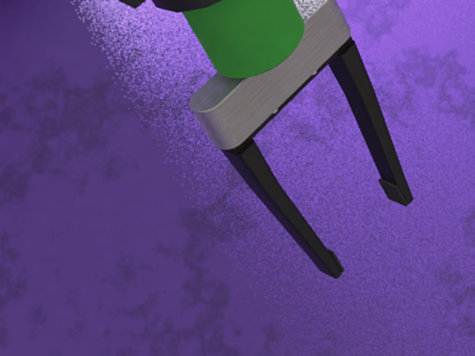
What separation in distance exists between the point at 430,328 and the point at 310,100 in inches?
8.59

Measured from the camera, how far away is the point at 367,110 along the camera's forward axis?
1077 mm

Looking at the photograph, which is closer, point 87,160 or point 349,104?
point 349,104

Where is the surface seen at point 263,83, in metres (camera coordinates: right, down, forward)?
(0.015, -0.054, 1.017)

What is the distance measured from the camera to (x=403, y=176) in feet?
3.651

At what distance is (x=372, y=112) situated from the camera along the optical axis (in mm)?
1079

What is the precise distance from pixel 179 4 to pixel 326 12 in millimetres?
108

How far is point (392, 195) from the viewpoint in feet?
3.692

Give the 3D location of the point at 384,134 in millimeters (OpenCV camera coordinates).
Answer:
(90, -27, 1091)

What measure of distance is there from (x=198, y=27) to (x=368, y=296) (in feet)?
1.730

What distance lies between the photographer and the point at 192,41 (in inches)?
59.96

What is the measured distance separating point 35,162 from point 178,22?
171mm

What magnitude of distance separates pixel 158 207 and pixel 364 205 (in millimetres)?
172

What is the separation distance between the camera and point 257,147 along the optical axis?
1.030 m

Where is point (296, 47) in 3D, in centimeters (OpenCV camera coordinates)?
(3.3, -7.4, 100.5)

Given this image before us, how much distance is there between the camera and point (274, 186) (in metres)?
1.048

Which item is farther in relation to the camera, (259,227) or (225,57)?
(259,227)

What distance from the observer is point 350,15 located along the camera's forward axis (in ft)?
5.017

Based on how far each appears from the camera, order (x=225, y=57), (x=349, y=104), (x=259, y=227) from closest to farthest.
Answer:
1. (x=225, y=57)
2. (x=349, y=104)
3. (x=259, y=227)

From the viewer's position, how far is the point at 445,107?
4.950 ft

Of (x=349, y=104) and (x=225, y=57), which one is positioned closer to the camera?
(x=225, y=57)

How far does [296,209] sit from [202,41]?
127mm

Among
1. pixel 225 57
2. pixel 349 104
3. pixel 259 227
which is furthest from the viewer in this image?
pixel 259 227
